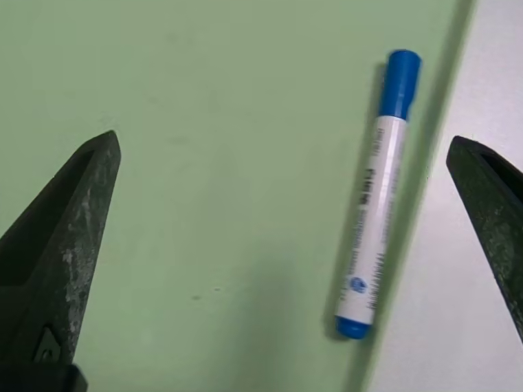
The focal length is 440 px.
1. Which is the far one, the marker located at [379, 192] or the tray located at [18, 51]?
the tray
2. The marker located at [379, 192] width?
approximately 1.6 centimeters
